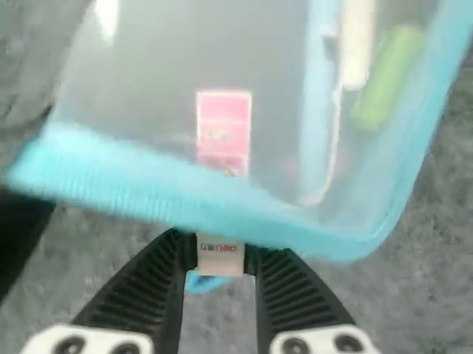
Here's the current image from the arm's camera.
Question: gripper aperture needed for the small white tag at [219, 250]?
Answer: About 1.7 cm across.

